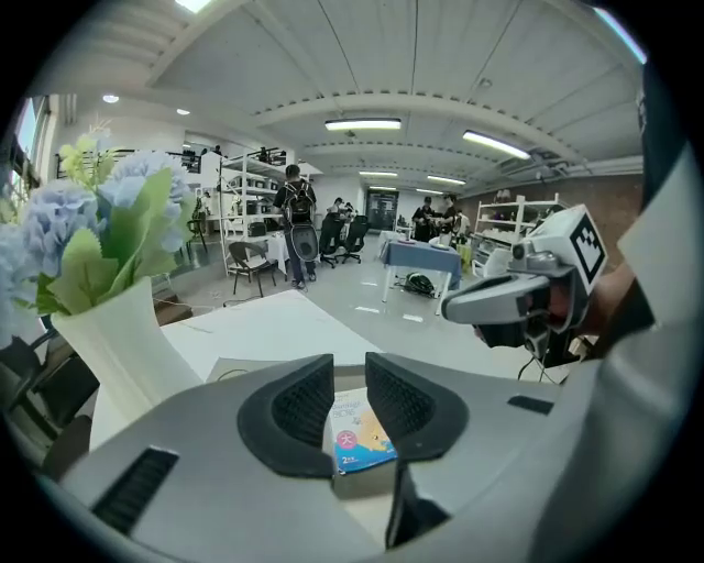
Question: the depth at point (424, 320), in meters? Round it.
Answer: 1.82 meters

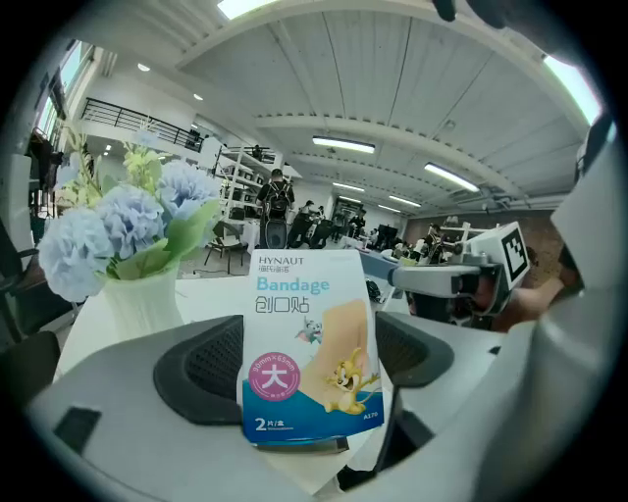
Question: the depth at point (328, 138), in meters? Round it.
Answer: 2.32 meters

